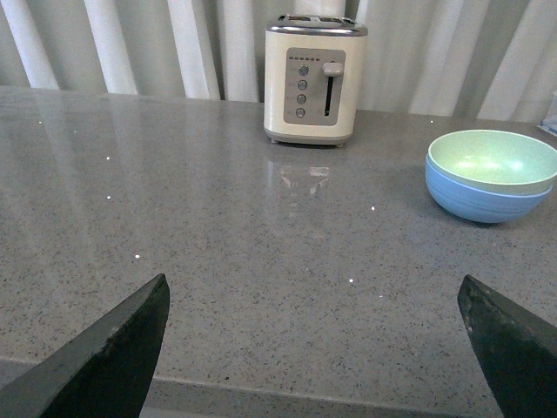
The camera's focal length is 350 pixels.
Taking depth into account, what's the distance between the blue bowl located at (474,200) and the grey table located at (218,245) in centimeters? Number only. -> 27.8
camera to point (149,252) distance pls
[centimeters] Number only. -> 35.0
Of the cream toaster located at (312,80) and the blue bowl located at (474,200), which has the smaller depth? -> blue bowl
Estimate, in the real 3D scene, the distance from the green bowl located at (493,160) to the cream toaster located at (312,80). [centimeters] Number only. -> 27.4
What's the depth to the grey table located at (218,245) in centimeters? Number only. -> 36.4
Is point (364,288) nearer the camera than the green bowl located at (493,160) is? Return a boolean. -> true
